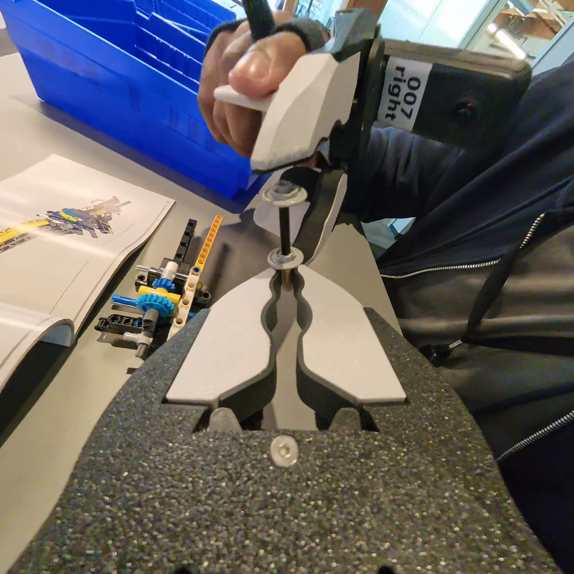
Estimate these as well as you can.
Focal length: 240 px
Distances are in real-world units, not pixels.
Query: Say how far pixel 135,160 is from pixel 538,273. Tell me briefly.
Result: approx 47cm
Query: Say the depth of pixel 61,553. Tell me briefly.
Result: 4cm from the camera.
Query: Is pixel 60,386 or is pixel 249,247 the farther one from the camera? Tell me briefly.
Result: Pixel 249,247 is further away.
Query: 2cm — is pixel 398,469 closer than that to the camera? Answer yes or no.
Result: No.
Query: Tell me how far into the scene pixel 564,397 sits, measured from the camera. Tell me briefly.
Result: Pixel 564,397 sits about 20cm away.
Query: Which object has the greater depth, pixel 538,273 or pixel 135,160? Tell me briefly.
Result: Pixel 135,160 is the more distant one.
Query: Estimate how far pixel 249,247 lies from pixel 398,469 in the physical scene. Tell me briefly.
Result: About 27cm apart.
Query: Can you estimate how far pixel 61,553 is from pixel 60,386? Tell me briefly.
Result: I'd say 16cm.
